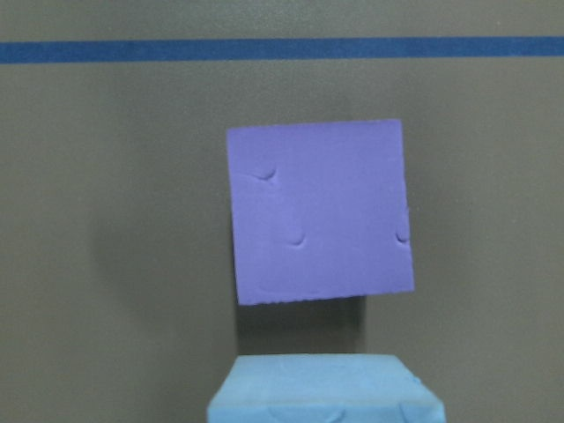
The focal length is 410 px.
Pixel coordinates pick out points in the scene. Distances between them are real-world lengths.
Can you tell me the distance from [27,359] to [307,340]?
0.13 m

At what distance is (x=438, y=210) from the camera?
0.659 feet

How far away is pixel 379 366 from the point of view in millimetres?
135

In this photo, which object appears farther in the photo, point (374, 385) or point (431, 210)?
point (431, 210)

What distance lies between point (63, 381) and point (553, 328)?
0.792 ft

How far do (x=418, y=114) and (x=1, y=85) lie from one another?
0.20 m

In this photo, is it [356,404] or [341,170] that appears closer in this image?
[356,404]

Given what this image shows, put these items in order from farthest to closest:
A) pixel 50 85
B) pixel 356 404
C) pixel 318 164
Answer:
pixel 50 85, pixel 318 164, pixel 356 404

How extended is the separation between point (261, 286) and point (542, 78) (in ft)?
0.59

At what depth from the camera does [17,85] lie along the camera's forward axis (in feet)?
0.61

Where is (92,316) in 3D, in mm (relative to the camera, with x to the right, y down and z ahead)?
(-89, 50, 190)

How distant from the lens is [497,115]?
20.2 centimetres

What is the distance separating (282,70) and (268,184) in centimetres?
8.4

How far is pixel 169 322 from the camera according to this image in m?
0.19

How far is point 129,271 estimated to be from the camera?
191mm

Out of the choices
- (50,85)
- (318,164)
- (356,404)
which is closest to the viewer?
(356,404)

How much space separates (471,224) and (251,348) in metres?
0.12

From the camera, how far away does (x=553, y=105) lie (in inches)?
8.04

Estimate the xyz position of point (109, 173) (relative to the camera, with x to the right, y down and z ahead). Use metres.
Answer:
(-0.080, -0.017, 0.190)

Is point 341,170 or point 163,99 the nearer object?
point 341,170

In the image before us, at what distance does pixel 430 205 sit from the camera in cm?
20.0

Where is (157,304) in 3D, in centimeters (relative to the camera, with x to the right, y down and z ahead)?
(-5.9, 4.5, 19.2)

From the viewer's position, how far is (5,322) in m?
0.19
